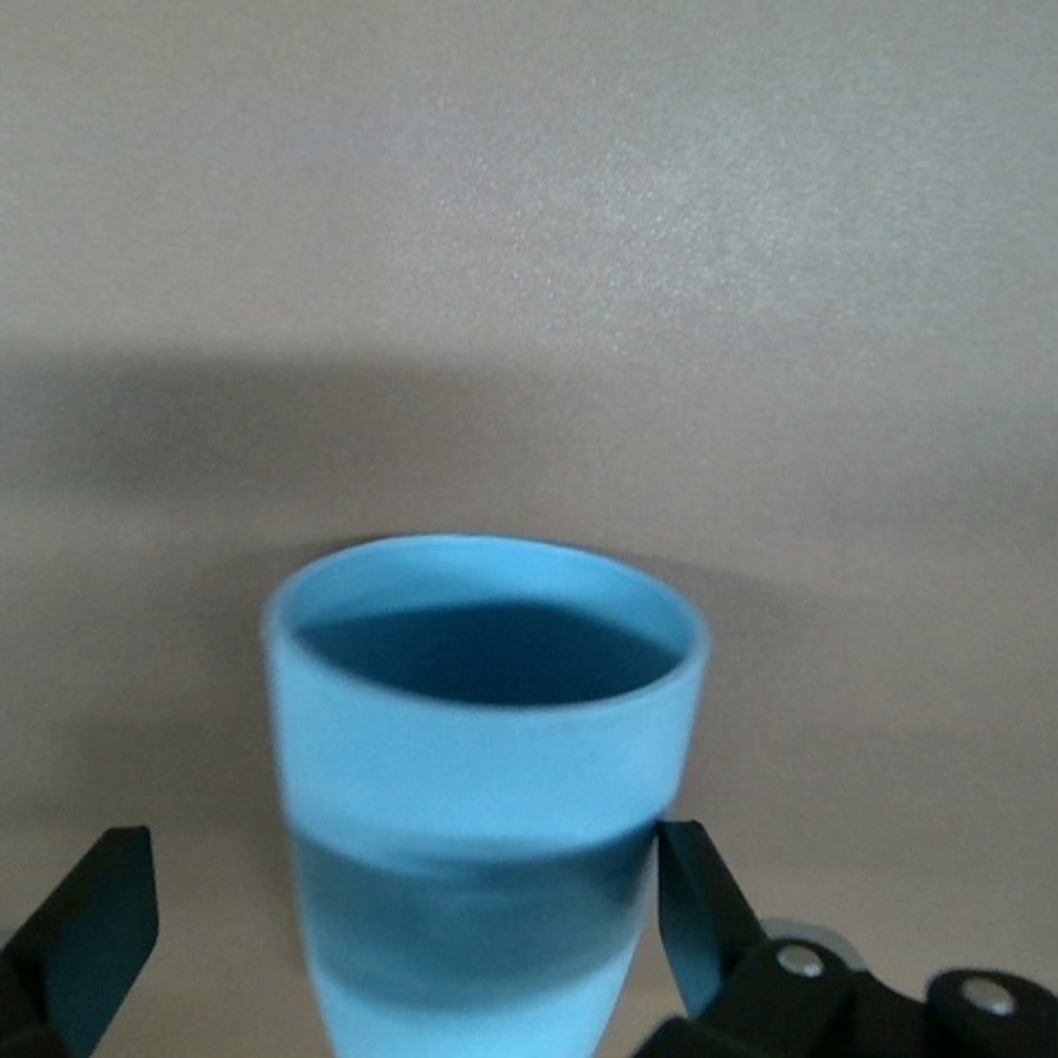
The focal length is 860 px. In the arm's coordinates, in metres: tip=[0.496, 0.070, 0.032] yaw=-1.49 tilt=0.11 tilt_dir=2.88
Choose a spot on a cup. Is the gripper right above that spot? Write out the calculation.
Cup: at (483, 774)
Spot straight below the gripper: (407, 842)
Gap right in the image ~ 0.015 m
Gap up in the image ~ 0.028 m
Image right, in the arm's axes = (cos(yaw), sin(yaw)) = (cos(-1.49), sin(-1.49)) = (0.081, -0.997)
Image up, in the arm's axes = (-sin(yaw), cos(yaw)) = (0.997, 0.081)
Move = gap right * image right + gap up * image up = 0.015 * (0.081, -0.997) + 0.028 * (0.997, 0.081) = (0.029, -0.013) m
New position = tip + move = (0.496, 0.070) + (0.029, -0.013) = (0.525, 0.057) m
Distance to move = sqrt(0.029**2 + (-0.013)**2) = 0.032 m
Lined up (within 0.02 m)? 0.032 >= 0.02, so no
